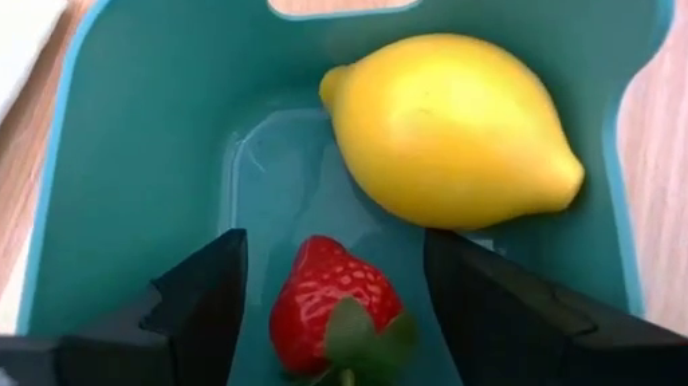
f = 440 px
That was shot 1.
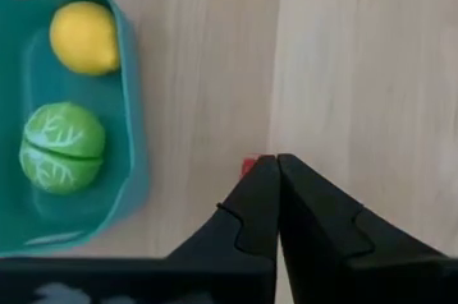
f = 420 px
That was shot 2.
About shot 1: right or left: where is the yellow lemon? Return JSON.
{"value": "right"}

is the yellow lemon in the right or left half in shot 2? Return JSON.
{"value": "left"}

